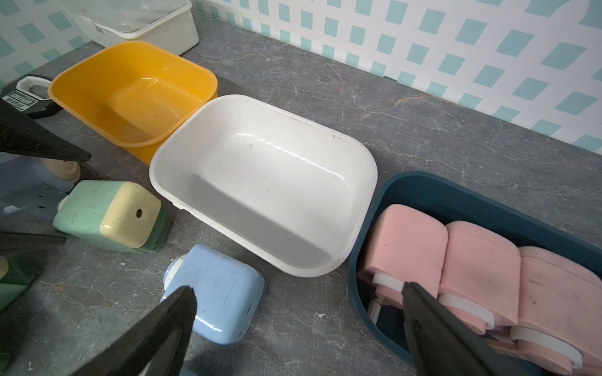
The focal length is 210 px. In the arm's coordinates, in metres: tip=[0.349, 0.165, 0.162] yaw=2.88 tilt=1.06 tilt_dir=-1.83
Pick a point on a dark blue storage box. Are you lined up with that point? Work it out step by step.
Dark blue storage box: at (424, 185)
Going straight down, the gripper lands at: (297, 321)
Gap right in the image: about 0.143 m
Gap up in the image: about 0.121 m
Image right, in the arm's axes = (cos(yaw), sin(yaw)) = (cos(2.88), sin(2.88)) = (-0.966, 0.259)
Image up, in the arm's axes = (-sin(yaw), cos(yaw)) = (-0.259, -0.966)
Move = gap right * image right + gap up * image up = 0.143 * (-0.966, 0.259) + 0.121 * (-0.259, -0.966) = (-0.169, -0.080) m
New position = tip + move = (0.349, 0.165) + (-0.169, -0.080) = (0.180, 0.085) m
Distance to move = sqrt((-0.169)^2 + (-0.080)^2) = 0.187 m
Lined up (within 0.02 m)? 0.187 >= 0.02, so no
